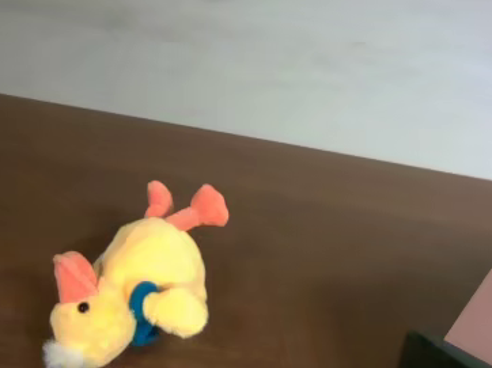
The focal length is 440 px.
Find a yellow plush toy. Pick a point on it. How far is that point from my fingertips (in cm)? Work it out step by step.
Where the fingertips would meet: at (189, 356), depth: about 9.5 cm
Yellow plush toy: at (132, 295), depth: about 26.7 cm
Forward = object depth - fingertip depth = 26.7 - 9.5 = 17.2 cm
Right of the fingertips: about -3.6 cm
Down from the fingertips: about 2.3 cm
Straight-line distance = sqrt(forward^2 + right^2 + down^2) = sqrt(17.2^2 + (-3.6)^2 + 2.3^2) = 17.7 cm
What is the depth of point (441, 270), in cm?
41.4
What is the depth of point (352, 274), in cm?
38.7
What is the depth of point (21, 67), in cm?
59.3
